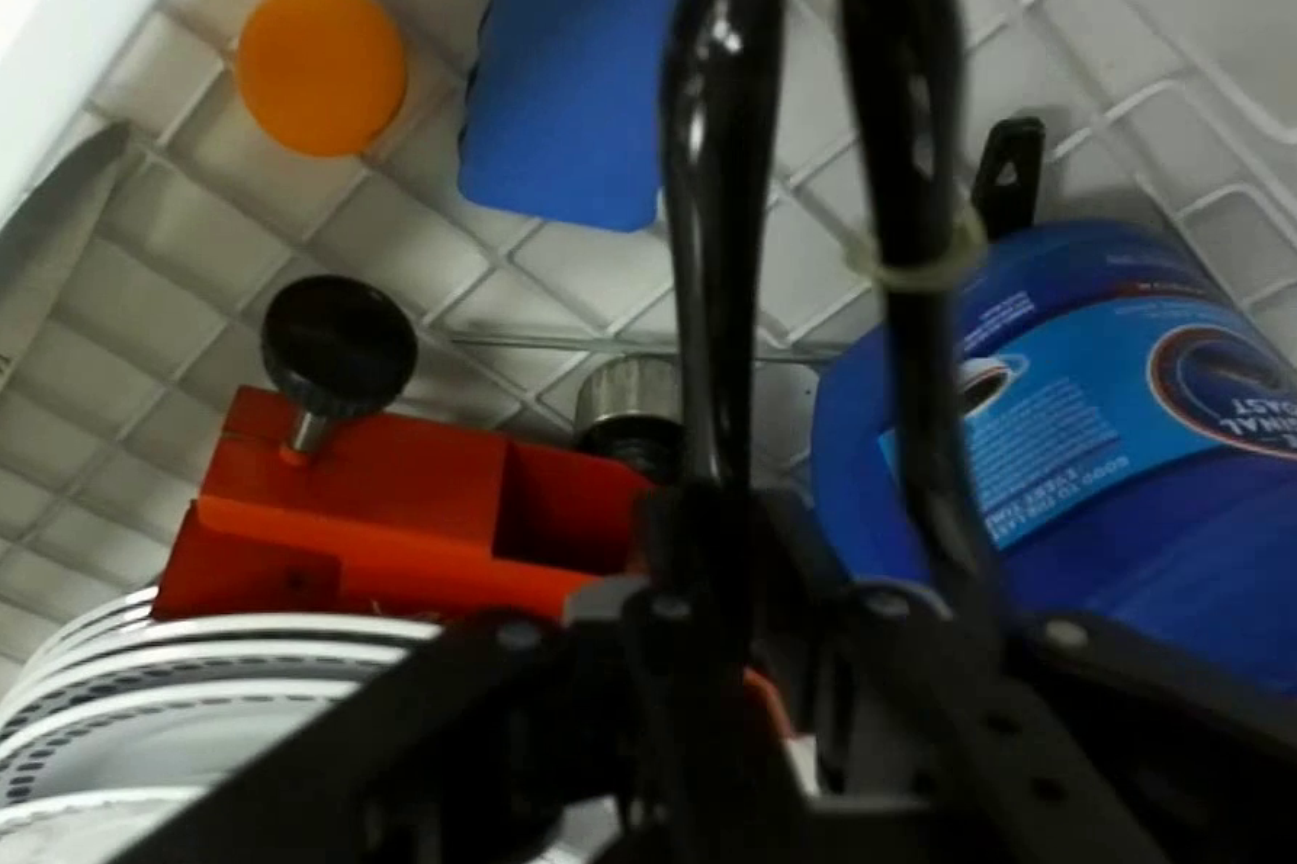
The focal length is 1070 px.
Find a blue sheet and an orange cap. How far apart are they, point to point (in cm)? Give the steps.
Blue sheet: pixel (586, 80), depth ≈ 24.1 cm
Orange cap: pixel (323, 63), depth ≈ 25.2 cm
Gap in the image plane ≈ 6.2 cm
Depth gap = 25.2 - 24.1 = 1.1 cm
Distance = √(gap in the image plane² + depth gap²) = √(6.2² + 1.1²) = 6.3 cm
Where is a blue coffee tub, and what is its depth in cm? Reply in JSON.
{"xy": [1106, 500], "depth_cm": 22.1}
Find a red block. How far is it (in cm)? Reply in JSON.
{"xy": [395, 500], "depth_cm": 28.9}
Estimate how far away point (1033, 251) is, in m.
0.279
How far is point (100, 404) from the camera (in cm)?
34.9
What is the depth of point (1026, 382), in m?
0.250
